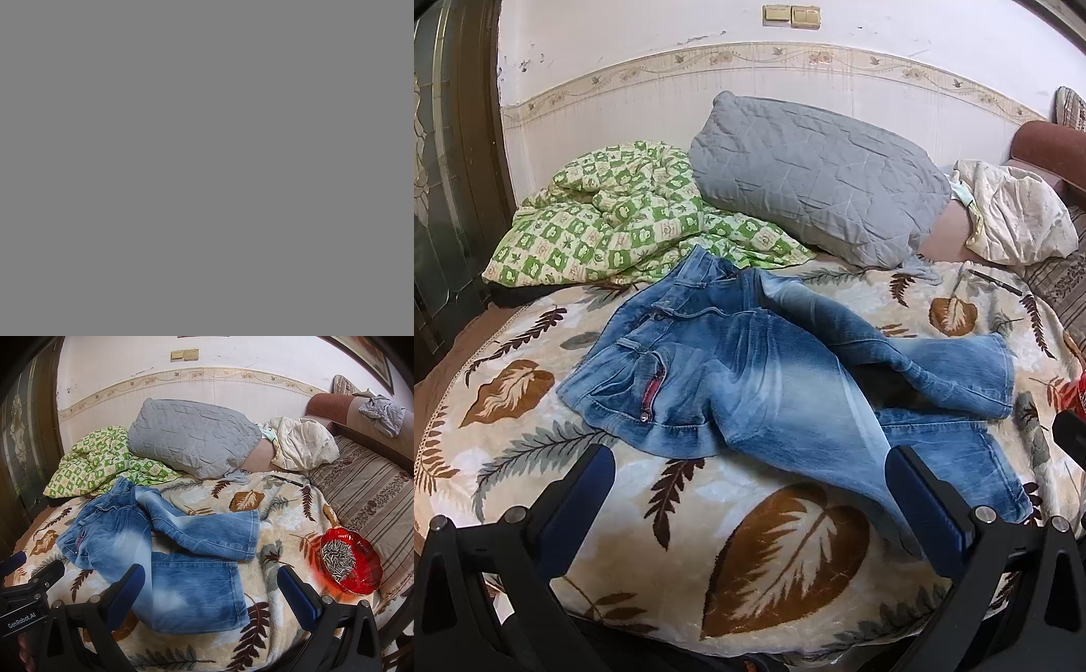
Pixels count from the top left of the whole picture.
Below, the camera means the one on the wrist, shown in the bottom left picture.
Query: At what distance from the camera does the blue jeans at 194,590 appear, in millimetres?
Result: 255 millimetres.
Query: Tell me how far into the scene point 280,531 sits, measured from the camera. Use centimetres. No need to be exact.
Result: 39 centimetres.
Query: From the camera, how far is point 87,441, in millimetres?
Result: 567 millimetres.
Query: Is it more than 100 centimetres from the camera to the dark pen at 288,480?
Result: No.
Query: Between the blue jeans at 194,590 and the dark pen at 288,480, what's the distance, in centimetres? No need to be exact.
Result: 59 centimetres.
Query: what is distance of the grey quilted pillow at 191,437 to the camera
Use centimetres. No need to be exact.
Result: 57 centimetres.
